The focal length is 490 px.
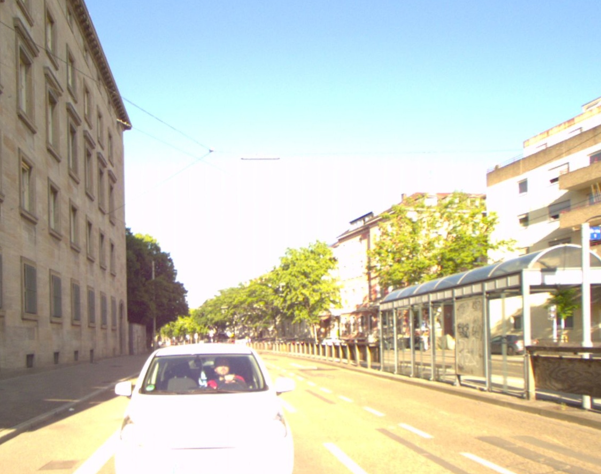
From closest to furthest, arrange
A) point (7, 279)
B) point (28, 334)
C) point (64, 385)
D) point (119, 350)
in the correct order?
point (64, 385), point (7, 279), point (28, 334), point (119, 350)

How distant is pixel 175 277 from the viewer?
6421cm

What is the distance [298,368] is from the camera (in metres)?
23.1

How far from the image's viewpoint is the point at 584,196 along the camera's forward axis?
40.4 meters

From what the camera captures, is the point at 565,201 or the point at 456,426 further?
the point at 565,201

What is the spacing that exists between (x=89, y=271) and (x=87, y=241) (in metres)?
1.80

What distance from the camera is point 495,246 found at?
4435cm

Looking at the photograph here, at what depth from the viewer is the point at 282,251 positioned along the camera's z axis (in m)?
69.4

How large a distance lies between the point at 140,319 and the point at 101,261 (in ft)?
74.2

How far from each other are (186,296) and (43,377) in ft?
169

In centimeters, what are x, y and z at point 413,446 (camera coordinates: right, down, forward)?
(160, 302, 698)

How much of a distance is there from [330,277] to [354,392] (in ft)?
203

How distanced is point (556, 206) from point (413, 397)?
113 feet

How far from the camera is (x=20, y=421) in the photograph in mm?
8425

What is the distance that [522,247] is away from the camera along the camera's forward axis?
4348cm

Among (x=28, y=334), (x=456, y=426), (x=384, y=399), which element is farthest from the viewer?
(x=28, y=334)

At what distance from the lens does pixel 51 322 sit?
20074 millimetres

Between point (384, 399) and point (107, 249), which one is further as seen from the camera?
point (107, 249)

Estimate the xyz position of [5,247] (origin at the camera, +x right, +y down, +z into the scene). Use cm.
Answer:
(-1053, 21, 1609)

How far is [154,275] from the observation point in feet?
183

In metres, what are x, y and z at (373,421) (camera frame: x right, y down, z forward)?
(1.32, 3.42, 8.93)

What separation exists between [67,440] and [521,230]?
43.3 meters
